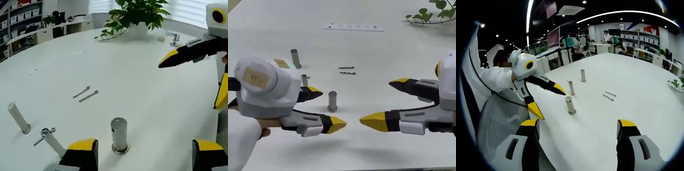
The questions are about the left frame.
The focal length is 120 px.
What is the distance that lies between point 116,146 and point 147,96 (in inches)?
6.02

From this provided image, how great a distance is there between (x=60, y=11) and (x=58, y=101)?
5.71m

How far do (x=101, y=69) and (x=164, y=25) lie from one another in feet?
7.40

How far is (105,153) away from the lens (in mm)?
163

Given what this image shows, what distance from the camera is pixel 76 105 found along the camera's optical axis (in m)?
0.25

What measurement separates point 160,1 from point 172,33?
603 mm

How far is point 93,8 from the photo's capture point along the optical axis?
3.36 meters

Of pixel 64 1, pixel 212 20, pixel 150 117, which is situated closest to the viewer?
pixel 212 20

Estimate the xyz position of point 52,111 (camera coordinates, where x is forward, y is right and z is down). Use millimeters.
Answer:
(238, -140, 54)

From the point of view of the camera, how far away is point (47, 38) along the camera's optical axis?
7.607ft

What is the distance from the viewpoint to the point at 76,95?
281mm

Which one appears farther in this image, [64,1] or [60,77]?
[64,1]

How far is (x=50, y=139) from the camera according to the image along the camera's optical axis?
128 millimetres

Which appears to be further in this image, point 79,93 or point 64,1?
point 64,1

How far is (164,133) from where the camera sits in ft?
0.60

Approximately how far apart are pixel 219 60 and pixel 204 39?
2178mm

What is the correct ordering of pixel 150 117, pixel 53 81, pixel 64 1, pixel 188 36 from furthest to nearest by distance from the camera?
pixel 64 1, pixel 188 36, pixel 53 81, pixel 150 117

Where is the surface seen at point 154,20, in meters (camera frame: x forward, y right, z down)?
(0.682, 0.241, -0.437)

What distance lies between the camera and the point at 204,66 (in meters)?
0.44

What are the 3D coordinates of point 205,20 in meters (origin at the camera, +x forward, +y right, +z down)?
(1.446, 1.525, -1.214)

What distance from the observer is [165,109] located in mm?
232

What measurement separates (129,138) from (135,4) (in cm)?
76.8

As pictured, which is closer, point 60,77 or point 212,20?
point 212,20
